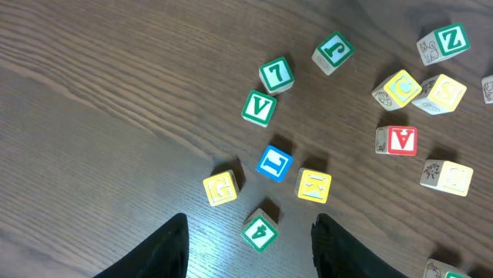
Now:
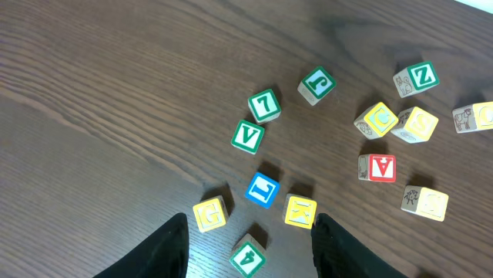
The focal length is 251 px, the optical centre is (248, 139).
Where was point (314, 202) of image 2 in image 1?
[329, 176]
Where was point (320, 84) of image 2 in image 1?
[337, 51]
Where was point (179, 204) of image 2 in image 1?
[188, 178]
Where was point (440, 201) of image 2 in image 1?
[463, 175]
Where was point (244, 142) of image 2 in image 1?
[255, 114]
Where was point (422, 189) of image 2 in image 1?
[444, 163]
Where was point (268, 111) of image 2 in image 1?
[280, 81]
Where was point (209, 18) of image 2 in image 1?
out of view
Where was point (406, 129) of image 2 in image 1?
[430, 99]
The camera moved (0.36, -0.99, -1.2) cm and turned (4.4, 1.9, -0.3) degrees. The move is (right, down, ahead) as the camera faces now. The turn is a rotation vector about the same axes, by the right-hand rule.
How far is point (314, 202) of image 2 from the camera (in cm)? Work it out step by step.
Same point in image 1: (329, 176)
Lens distortion: small
With the camera's turn undone = (329, 176) rotated by (-4.4, -1.9, 0.3) degrees = (321, 196)
Shift in x = 321 − 314 = 7 px, too small to triangulate
Depth by eye ≈ 27.0 cm
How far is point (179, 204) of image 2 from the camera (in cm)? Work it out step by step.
Same point in image 1: (188, 178)
Lens distortion: small
With the camera's turn undone = (188, 178) rotated by (-4.4, -1.9, 0.3) degrees = (178, 198)
Shift in y = 198 − 204 = -6 px, too small to triangulate
Depth by eye ≈ 30.3 cm
